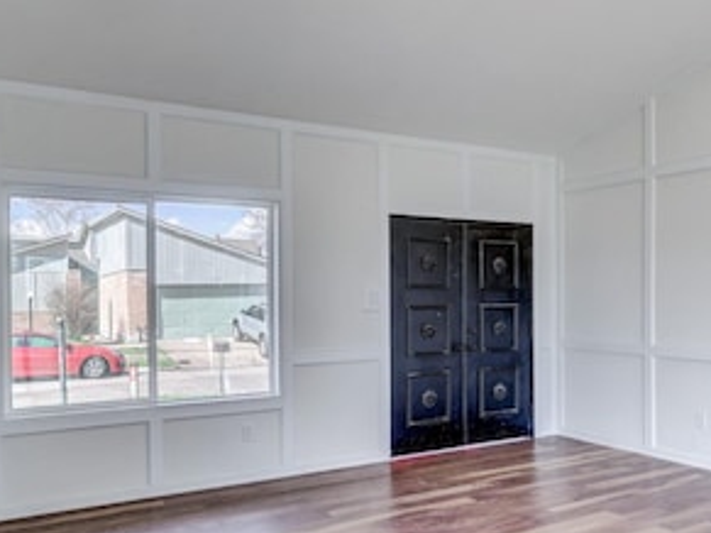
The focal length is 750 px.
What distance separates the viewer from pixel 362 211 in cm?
558

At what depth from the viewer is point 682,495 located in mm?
4343

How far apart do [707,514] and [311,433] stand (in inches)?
105

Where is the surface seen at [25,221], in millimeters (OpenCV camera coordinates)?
(-1856, -248, 4637)

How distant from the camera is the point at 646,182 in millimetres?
5467

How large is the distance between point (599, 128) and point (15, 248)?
165 inches

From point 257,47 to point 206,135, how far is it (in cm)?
86

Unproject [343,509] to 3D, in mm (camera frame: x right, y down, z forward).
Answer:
(-55, 1417, 4359)

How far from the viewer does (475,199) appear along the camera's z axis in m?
6.05

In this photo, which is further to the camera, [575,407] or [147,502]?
[575,407]

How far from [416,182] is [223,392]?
2114 mm

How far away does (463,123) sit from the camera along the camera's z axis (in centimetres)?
562

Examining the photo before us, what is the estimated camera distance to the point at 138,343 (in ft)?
16.0

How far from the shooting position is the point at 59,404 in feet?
15.3

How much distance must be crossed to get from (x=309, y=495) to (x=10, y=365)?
6.11 ft

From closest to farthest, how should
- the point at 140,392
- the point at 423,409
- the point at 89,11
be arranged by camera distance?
1. the point at 89,11
2. the point at 140,392
3. the point at 423,409

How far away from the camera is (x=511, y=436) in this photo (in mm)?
6121

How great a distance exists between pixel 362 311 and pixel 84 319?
185 cm

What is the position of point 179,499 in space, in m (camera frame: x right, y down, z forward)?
(-1.05, 1.44, 4.75)

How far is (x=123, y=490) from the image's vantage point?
4.76 metres

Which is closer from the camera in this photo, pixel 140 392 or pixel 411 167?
pixel 140 392

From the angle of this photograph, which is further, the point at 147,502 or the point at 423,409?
the point at 423,409

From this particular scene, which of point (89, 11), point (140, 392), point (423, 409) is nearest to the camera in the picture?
point (89, 11)
